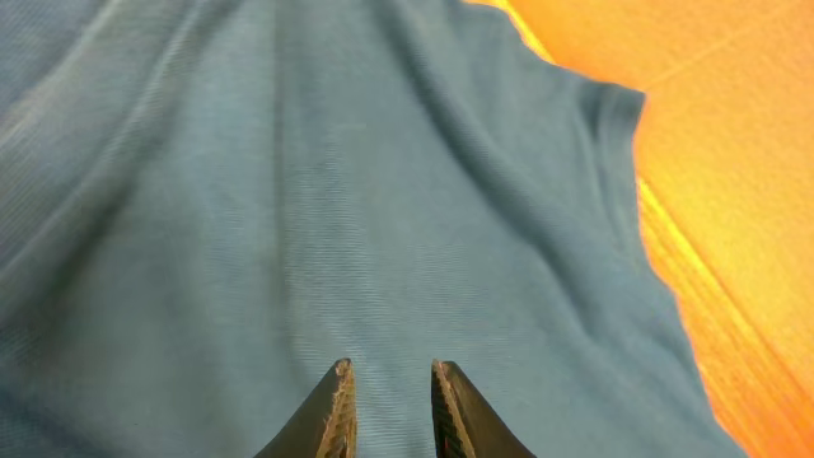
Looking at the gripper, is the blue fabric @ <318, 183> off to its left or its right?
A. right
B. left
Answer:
B
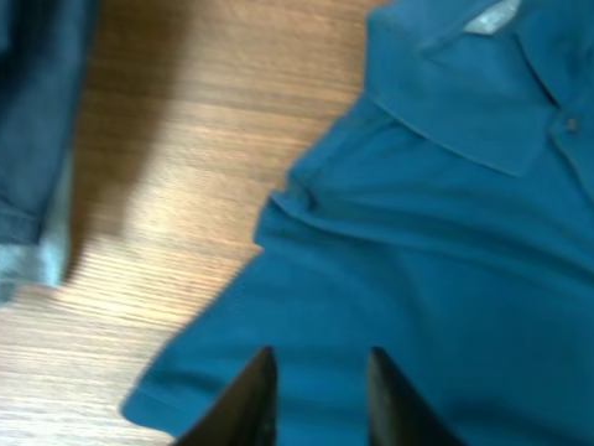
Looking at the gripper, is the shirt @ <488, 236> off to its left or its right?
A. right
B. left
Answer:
A
